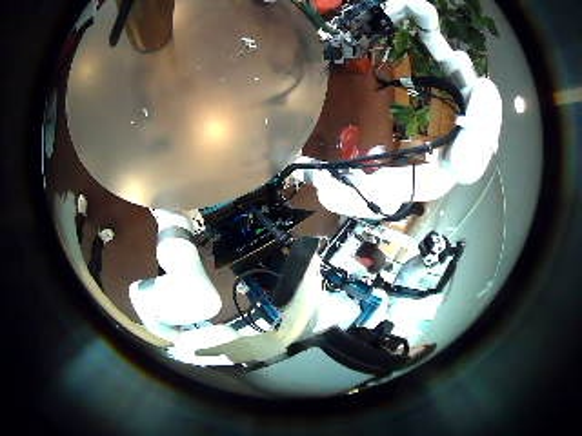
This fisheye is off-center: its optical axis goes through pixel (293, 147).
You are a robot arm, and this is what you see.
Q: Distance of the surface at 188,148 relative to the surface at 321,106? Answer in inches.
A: 18.8
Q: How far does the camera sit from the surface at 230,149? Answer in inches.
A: 13.1
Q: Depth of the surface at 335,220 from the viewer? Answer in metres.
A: 2.703
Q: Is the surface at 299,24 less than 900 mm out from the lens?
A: Yes
